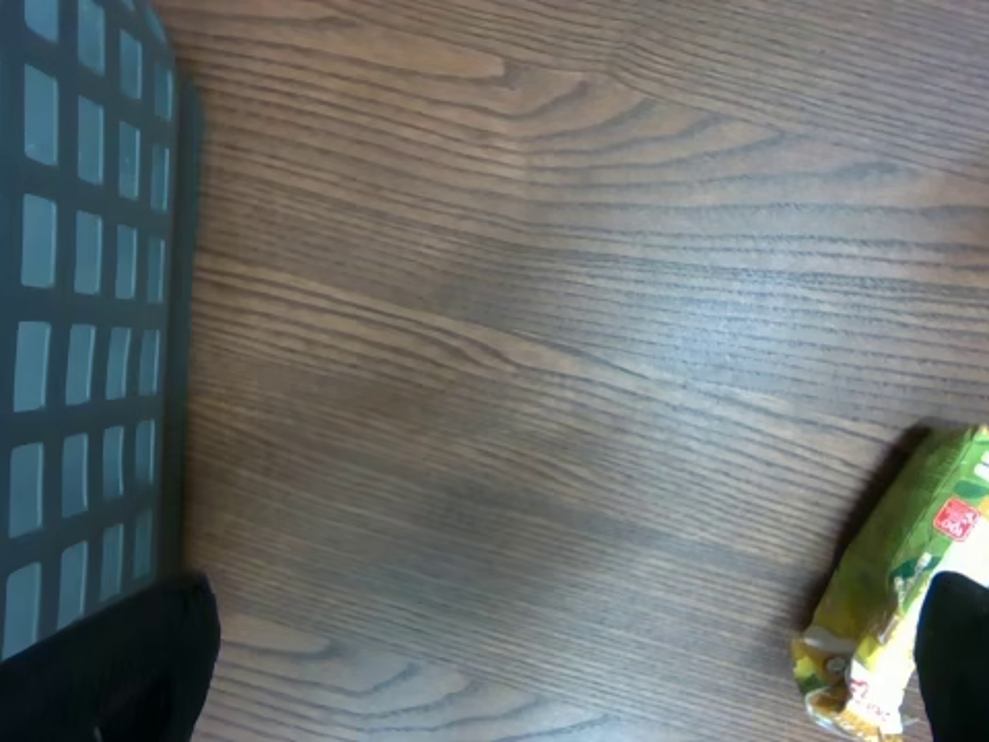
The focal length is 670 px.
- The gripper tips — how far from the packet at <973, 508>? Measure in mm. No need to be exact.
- Measured from the fingertips, the packet at <973, 508> is 238 millimetres away.
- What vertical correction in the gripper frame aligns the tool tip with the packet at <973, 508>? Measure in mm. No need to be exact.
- The up/down offset of the packet at <973, 508> from the tool axis, in the gripper's own frame, is 92 millimetres down.
